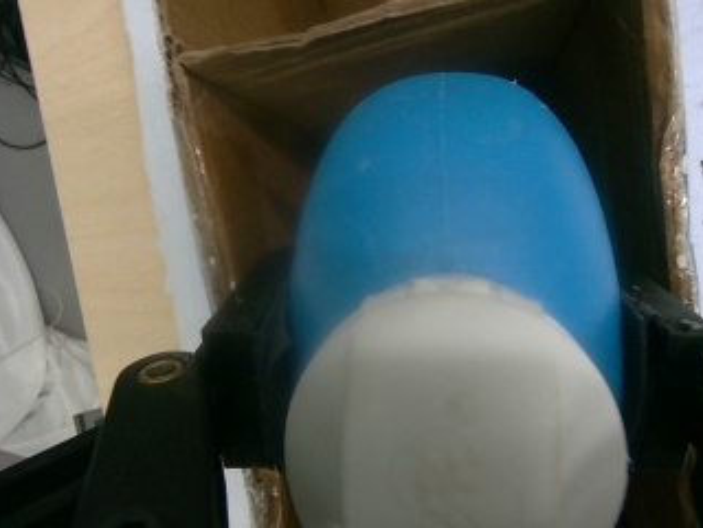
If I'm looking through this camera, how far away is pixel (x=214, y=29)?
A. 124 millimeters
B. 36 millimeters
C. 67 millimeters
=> A.
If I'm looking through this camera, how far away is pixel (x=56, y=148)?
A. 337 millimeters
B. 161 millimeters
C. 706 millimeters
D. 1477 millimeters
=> A.
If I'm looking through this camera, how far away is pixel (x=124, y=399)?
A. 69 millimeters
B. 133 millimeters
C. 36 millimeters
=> A.
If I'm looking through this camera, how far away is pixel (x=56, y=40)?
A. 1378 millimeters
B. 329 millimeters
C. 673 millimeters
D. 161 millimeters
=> B.
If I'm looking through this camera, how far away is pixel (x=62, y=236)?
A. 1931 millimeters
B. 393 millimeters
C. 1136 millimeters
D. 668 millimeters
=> C.
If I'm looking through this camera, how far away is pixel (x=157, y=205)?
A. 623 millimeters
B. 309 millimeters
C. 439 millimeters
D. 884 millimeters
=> B.
